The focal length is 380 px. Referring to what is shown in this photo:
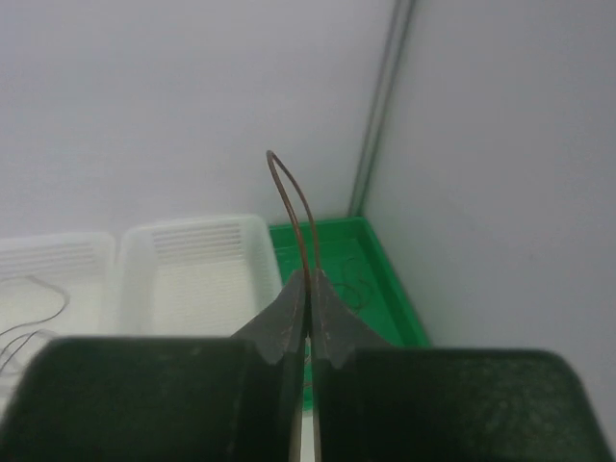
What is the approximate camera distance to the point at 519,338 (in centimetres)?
45.1

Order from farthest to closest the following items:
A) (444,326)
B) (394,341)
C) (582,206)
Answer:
(394,341) → (444,326) → (582,206)

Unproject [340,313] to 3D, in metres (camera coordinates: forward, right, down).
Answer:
(0.098, 0.008, 0.020)

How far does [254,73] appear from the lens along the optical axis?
56.9cm

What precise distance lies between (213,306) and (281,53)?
1.501 ft

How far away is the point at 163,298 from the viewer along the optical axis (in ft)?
2.345

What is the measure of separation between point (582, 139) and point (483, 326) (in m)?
0.271

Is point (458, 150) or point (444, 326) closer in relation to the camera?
point (458, 150)

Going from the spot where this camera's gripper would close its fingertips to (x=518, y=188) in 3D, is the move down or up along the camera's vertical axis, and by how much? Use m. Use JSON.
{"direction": "up", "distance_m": 0.072}

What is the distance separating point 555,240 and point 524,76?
0.577 feet

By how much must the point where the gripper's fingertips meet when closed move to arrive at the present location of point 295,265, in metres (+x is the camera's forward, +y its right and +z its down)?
(0.658, -0.029, 0.045)

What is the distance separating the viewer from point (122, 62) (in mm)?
505

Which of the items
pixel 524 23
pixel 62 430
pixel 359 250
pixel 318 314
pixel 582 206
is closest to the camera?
pixel 62 430

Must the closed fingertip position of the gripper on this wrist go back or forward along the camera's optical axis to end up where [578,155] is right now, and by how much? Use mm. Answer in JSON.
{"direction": "forward", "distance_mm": 200}

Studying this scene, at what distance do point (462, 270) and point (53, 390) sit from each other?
1.848 feet

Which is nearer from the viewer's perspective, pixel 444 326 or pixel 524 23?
pixel 524 23

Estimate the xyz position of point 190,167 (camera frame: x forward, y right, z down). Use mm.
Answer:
(652, -207, -119)

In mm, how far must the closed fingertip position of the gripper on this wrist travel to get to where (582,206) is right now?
334

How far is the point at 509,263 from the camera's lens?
44.9 cm

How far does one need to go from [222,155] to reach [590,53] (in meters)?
0.516

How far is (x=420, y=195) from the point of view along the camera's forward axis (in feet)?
2.017

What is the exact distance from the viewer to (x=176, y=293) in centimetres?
72.6

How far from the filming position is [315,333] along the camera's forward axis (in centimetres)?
8.7

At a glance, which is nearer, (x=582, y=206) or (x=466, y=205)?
(x=582, y=206)

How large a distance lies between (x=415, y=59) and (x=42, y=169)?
1.968ft

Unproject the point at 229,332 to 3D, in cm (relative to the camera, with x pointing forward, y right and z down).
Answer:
(67.9, -14.4, 17.4)

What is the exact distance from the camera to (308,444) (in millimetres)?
112
